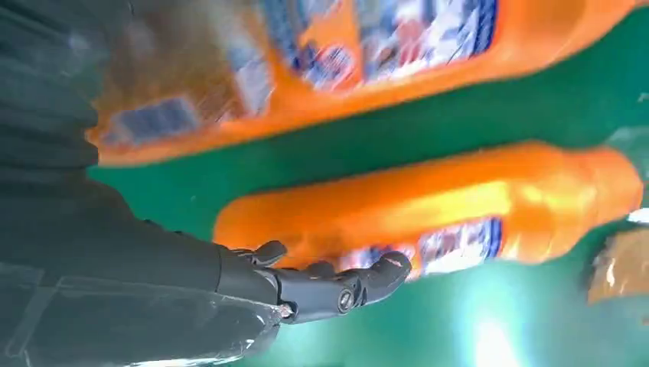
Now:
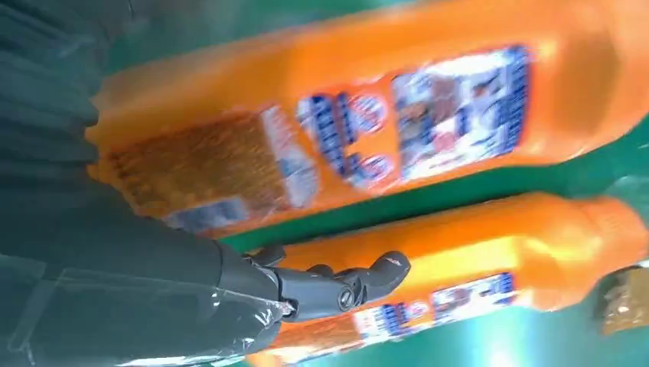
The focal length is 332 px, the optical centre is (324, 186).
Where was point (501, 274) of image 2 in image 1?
[491, 220]
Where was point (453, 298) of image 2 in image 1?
[441, 245]
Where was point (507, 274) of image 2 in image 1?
[497, 220]
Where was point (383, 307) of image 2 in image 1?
[370, 249]
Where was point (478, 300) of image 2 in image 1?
[465, 248]
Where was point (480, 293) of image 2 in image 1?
[468, 241]
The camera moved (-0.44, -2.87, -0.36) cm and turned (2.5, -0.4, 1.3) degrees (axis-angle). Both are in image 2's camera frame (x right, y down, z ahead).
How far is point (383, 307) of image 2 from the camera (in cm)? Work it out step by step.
Match in image 1: (370, 249)
Lens distortion: small
Without the rotation = (370, 249) rotated by (-2.5, 0.4, -1.3) degrees = (374, 263)
Disparity in y = 263 - 307 = -44 px
Pixels from centre = 263 - 186 = 77 px
Depth = (focal length * move down - pixels from centre * move ahead) / disparity = (332 * (-2.87) - 77 * (-0.36)) / (-44) = (-952.84 - (-27.72)) / (-44) = -925.12 / (-44) = 21.0 cm
